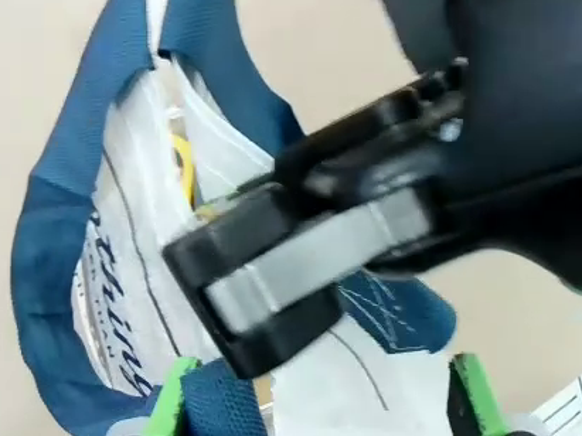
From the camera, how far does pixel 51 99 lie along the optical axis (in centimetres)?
37.6

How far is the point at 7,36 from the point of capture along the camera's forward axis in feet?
1.210

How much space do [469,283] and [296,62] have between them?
10.64 inches

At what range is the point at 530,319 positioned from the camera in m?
0.493

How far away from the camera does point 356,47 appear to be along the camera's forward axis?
1.607ft

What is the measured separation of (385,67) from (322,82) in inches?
3.00

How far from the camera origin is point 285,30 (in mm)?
468

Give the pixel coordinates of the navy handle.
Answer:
[78, 225]

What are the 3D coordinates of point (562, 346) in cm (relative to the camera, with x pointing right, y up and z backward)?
(30.1, -14.4, -50.5)

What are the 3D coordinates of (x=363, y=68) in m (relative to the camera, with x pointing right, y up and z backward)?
(0.070, 0.147, -0.487)

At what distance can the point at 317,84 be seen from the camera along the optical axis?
0.468 metres

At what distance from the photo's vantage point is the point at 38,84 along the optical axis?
0.373m

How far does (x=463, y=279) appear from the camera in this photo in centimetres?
48.0
